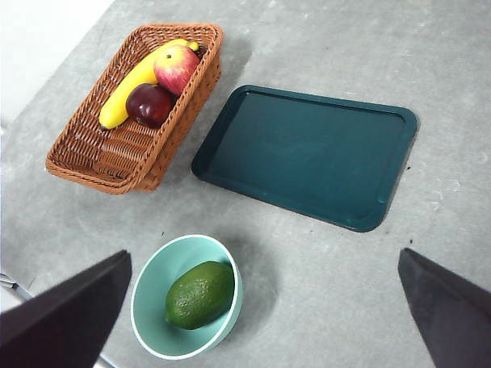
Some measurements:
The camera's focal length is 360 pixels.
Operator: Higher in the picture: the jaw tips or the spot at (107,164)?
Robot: The spot at (107,164).
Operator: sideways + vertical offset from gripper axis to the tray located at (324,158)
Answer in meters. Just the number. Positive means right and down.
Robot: (0.072, 0.072)
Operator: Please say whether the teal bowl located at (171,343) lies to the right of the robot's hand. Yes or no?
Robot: No.
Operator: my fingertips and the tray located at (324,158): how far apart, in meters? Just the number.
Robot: 0.332
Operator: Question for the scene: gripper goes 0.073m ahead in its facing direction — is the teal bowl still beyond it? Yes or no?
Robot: Yes.
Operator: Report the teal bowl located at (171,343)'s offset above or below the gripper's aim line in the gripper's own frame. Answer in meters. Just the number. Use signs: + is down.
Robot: 0.221
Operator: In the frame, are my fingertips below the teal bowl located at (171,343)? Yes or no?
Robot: No.
